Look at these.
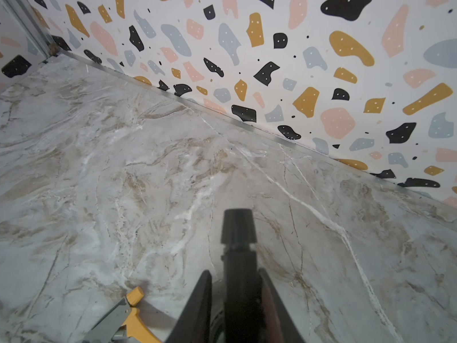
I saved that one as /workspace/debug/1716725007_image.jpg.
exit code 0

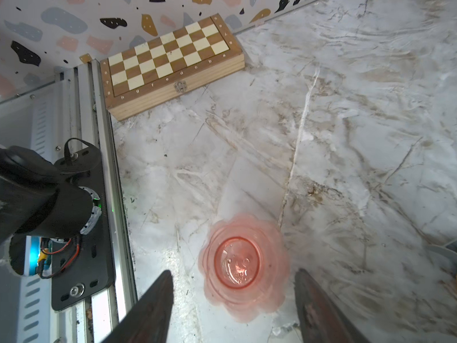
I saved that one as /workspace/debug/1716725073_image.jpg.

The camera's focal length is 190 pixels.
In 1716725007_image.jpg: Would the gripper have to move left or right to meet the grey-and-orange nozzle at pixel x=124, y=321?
Left
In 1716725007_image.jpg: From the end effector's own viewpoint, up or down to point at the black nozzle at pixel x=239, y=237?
Up
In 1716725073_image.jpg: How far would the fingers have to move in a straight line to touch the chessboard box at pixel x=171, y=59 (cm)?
35.0 cm
